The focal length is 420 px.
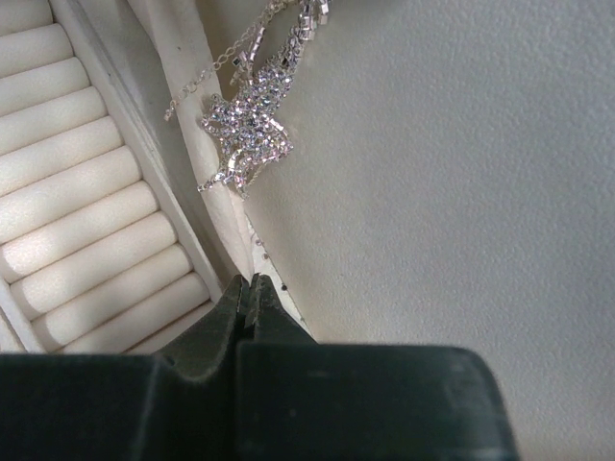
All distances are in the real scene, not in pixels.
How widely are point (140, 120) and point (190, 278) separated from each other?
0.062m

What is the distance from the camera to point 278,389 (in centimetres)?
3.2

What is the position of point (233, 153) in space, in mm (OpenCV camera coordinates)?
(-23, -24, 127)

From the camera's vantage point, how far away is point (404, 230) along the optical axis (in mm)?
113

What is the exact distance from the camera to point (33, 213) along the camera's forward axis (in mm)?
135

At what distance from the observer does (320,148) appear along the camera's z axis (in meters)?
0.117

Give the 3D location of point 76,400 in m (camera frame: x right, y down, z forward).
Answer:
(-0.018, 0.013, 0.030)

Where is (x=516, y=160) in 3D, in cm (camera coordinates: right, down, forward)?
(4.3, -1.5, 9.1)

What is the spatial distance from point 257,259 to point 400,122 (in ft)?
0.248

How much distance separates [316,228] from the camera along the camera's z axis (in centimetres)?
13.2

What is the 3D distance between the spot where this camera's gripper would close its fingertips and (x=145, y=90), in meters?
0.082

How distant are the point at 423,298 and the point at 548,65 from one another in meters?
0.064

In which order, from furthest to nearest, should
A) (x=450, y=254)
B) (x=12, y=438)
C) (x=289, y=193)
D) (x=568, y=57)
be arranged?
(x=289, y=193) > (x=450, y=254) > (x=568, y=57) > (x=12, y=438)

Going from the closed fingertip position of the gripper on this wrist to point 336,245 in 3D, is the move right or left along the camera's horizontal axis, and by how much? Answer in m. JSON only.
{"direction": "right", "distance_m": 0.030}

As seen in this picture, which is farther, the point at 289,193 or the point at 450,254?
the point at 289,193

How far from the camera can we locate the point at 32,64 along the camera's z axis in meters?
0.142

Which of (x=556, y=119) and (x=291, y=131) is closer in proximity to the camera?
(x=556, y=119)

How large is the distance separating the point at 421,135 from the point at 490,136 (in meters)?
0.015

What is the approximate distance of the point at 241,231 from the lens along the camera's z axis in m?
0.143

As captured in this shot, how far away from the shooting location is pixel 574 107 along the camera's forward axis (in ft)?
0.264

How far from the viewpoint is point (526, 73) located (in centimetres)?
8.3

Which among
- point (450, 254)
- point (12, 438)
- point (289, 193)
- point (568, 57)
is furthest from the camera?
point (289, 193)

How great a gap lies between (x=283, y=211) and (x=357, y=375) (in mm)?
107

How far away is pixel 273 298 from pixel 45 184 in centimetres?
9.2

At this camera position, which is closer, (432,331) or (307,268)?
(432,331)

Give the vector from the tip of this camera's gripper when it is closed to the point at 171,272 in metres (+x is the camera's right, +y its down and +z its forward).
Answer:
(-0.030, -0.004, 0.004)
